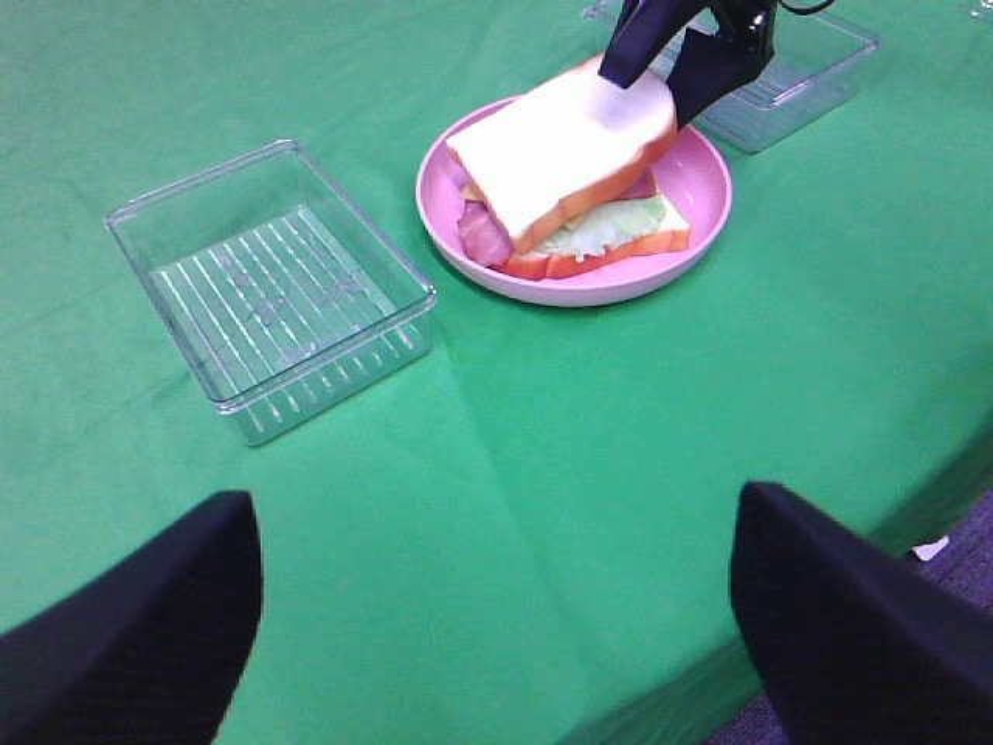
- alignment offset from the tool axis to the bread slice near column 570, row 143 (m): right: 0.05; up: 0.02
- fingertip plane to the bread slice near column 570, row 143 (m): 0.39
